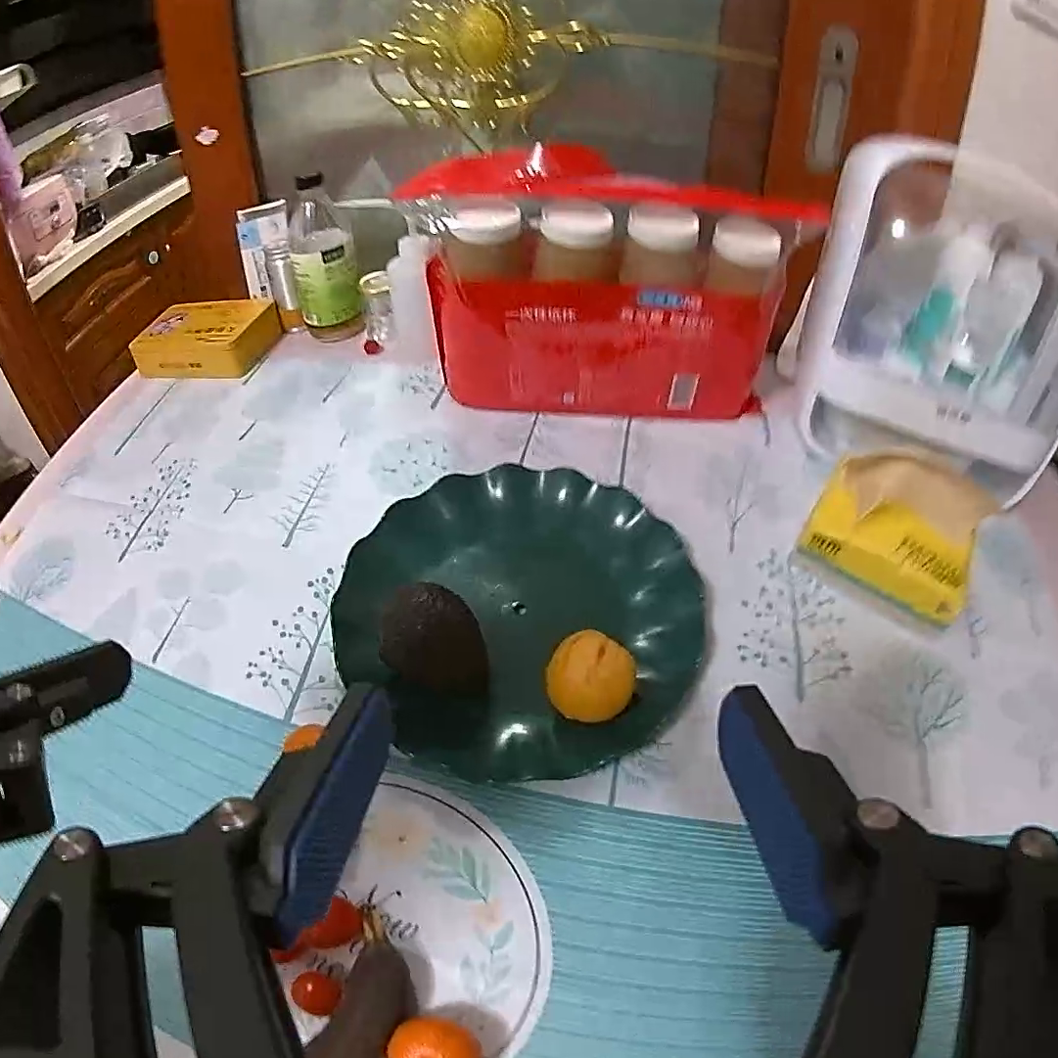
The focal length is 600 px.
[request] Pick the larger one by real-world size: the dark green scalloped plate located at (553, 554) or the yellow tissue pack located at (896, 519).
[reply] dark green scalloped plate
[request] If the yellow tissue pack were picked up and set down at the yellow box located at (210, 338), which way would it have moved across the image: left or right?
[reply] left
[request] Imagine someone sliding the white plate located at (461, 903) over to the yellow tissue pack. Right or left, in the image?
[reply] right
[request] Horizontally in the photo, is the path from the yellow tissue pack to the dark green scalloped plate located at (553, 554) to the right or to the left?
[reply] left
[request] Toward the white plate located at (461, 903) in the image: is the yellow box located at (210, 338) moved up or down?
[reply] down
[request] In camera depth, does carrying the white plate located at (461, 903) to the dark green scalloped plate located at (553, 554) take it farther from the lens or closer to the lens?
[reply] farther
[request] in the picture, is the yellow tissue pack down or up relative to the yellow box located at (210, 338)?
[reply] down
[request] On screen, must the yellow box located at (210, 338) move down or up to reach the dark green scalloped plate located at (553, 554)?
[reply] down
